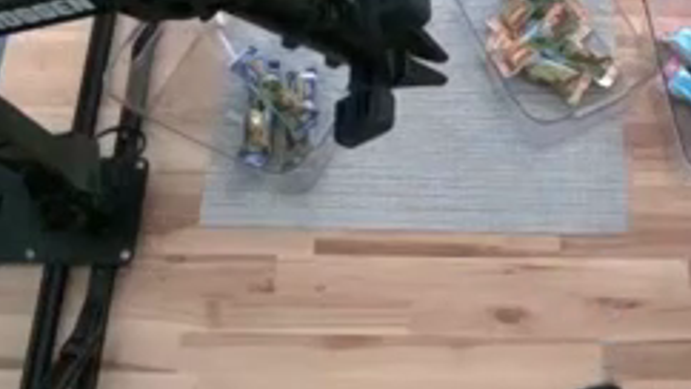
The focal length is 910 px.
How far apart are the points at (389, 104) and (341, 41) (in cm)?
6.3
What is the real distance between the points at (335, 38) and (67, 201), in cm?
40.0
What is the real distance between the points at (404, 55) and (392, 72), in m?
0.017
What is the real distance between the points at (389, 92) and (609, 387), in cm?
37.5
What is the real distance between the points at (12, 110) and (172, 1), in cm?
30.6
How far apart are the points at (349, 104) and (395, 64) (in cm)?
5.2
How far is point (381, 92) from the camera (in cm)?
68.1
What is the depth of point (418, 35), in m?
0.764
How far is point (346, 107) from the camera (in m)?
0.692
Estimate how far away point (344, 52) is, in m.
0.707
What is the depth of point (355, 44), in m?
0.694
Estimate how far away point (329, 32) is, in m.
0.688
